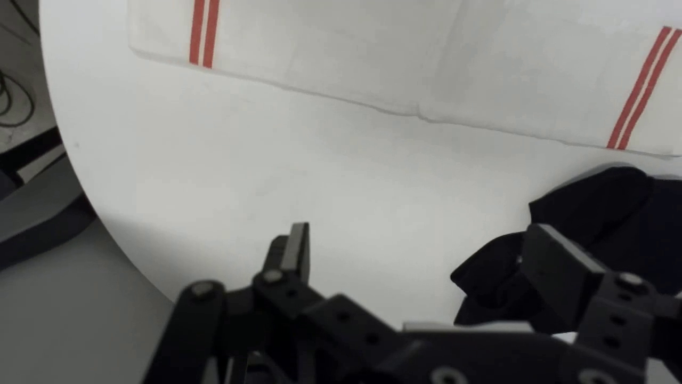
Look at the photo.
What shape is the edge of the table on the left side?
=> Curved, like part of a circle
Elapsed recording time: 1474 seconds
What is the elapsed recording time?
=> 1474 seconds
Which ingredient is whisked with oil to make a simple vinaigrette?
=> Vinegar
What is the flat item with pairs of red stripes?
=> It is a white cloth that looks like a kitchen towel.
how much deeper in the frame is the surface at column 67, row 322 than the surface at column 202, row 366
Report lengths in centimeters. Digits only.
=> 36.5
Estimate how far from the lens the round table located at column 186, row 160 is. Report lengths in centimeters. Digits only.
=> 49.4
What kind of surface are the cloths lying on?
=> They are lying on a smooth white tabletop.
